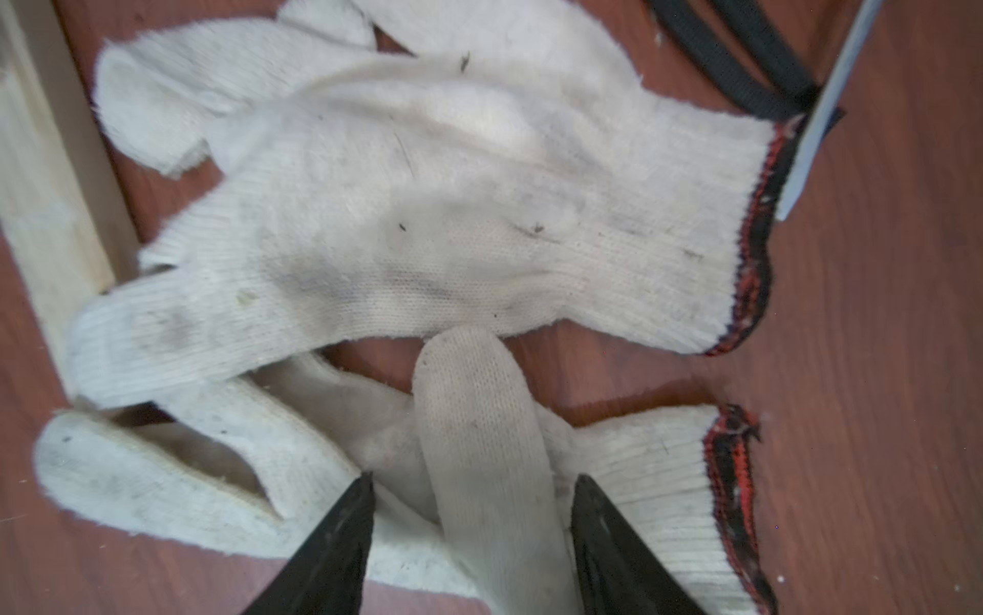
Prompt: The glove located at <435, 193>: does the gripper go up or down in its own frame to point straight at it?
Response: up

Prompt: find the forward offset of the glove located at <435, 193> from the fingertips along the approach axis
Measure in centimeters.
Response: 3.6cm

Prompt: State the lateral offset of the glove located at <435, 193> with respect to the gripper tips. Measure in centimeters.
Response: 1.2cm to the left

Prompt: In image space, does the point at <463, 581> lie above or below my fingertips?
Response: below

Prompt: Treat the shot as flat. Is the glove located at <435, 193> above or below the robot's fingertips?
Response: above

